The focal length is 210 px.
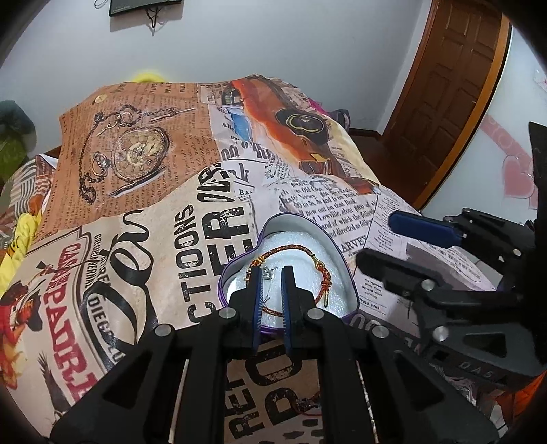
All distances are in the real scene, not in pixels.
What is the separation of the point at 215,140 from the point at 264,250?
0.902 ft

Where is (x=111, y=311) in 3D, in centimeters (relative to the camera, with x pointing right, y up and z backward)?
(-14.8, -8.3, -13.4)

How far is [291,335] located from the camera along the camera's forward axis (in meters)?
0.072

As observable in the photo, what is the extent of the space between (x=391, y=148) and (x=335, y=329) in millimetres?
2222

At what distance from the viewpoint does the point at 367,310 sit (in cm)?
16.6

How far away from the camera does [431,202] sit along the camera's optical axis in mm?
1003

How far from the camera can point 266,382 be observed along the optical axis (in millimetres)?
117

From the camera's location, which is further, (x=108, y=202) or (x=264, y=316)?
(x=108, y=202)

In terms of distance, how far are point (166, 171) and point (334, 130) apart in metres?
0.471

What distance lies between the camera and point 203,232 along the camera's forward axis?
0.588 ft

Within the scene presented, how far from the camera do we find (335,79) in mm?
1316

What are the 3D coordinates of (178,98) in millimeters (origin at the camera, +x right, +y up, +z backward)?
(-265, 340, -471)

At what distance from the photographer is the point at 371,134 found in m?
1.923

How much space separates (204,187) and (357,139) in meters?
1.985

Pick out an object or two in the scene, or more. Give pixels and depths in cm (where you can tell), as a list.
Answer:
- small silver charm (266,273)
- cloth (164,218): 20.7 cm
- braided red bracelet (291,251)
- heart-shaped tin (345,269): 15.7 cm

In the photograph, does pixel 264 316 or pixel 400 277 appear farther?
pixel 264 316

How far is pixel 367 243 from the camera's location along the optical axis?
0.217 m

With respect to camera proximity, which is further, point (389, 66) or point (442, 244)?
point (389, 66)
